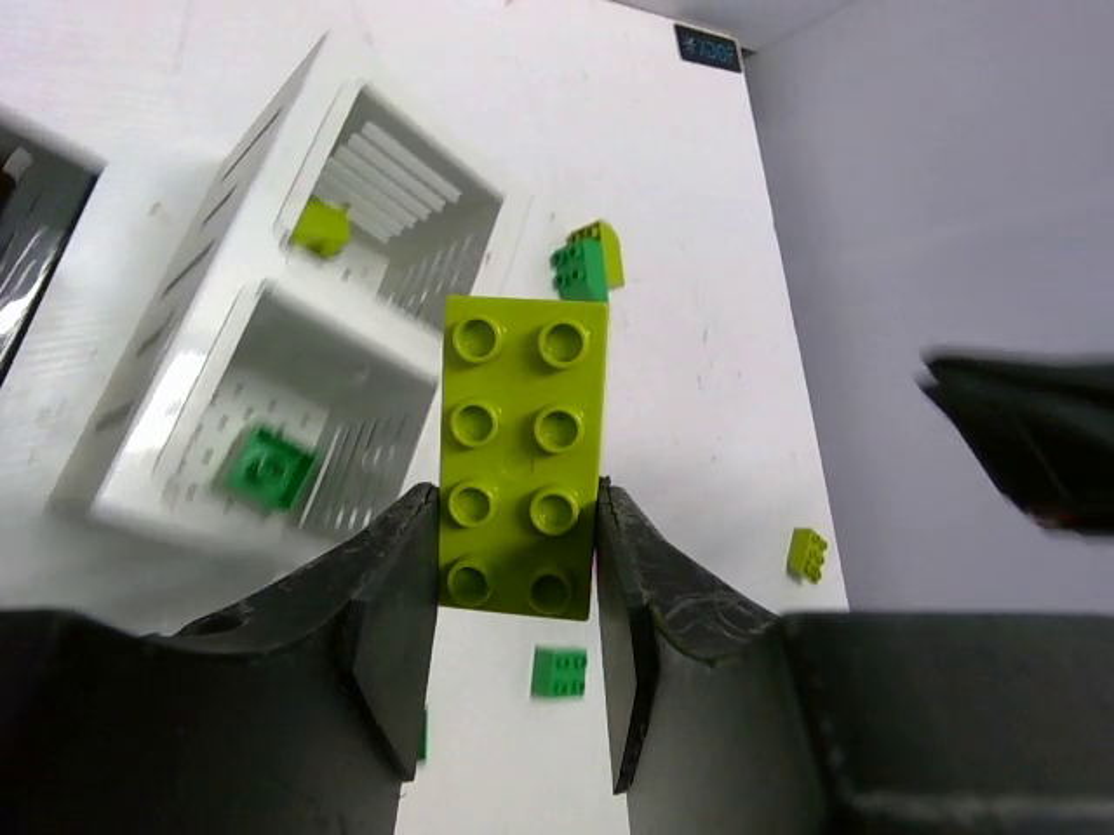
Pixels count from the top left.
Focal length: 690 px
If an ultrasonic sensor beside the lens pinged both, which echo would return first: the green lego at column 559, row 668 or the yellow-green lego at column 524, row 357?
Answer: The yellow-green lego
If the camera focused exactly on the small green brick at column 578, row 261, would the yellow-green lego at column 524, row 357 be blurred because it lies behind the focus or in front of the focus?
Answer: In front of the focus
